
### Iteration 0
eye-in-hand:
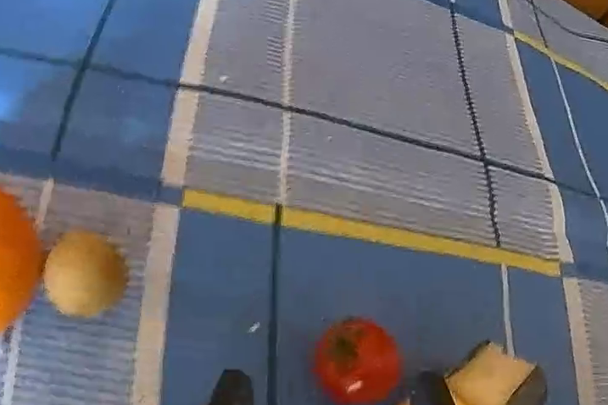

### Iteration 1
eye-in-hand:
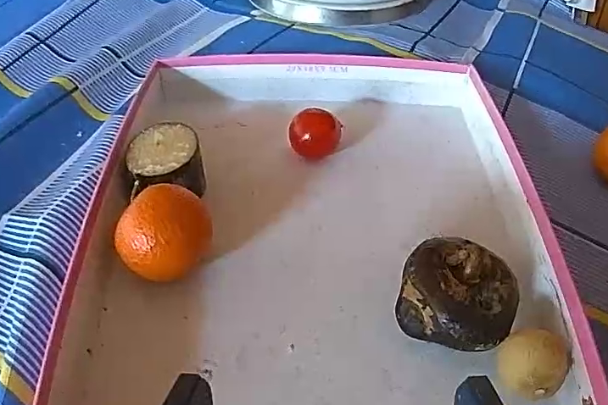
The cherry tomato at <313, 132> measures 0.027 m across.
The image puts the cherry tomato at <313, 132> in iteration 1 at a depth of 0.252 m.
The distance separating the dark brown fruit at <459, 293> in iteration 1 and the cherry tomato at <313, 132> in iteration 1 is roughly 0.113 m.
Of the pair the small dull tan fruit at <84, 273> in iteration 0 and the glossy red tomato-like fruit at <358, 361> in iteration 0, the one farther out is the glossy red tomato-like fruit.
